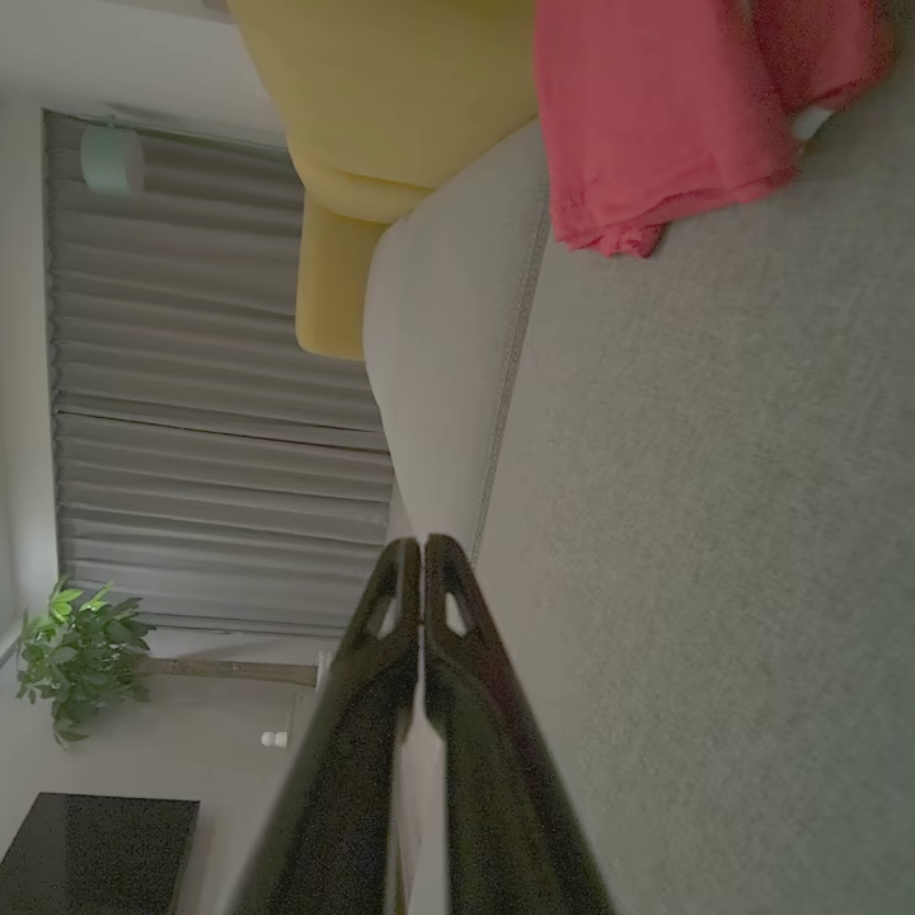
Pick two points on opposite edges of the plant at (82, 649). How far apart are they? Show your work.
True size ≈ 70.7 cm
Endpoints: (78, 739), (85, 600)
Size in pixels = √((85 − 78)² + (739 − 600)²) = 139 px
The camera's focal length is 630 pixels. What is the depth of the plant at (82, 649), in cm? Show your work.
Depth = focal length × true size ÷ size in pixels = 630 × 70.7 ÷ 139 = 320.4 cm
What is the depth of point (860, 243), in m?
0.145
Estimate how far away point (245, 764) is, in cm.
314.8
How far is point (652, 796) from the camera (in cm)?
20.0
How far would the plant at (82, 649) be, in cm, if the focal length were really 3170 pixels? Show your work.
Depth = focal length × true size ÷ size in pixels = 3170 × 70.7 ÷ 139 = 1612.4 cm
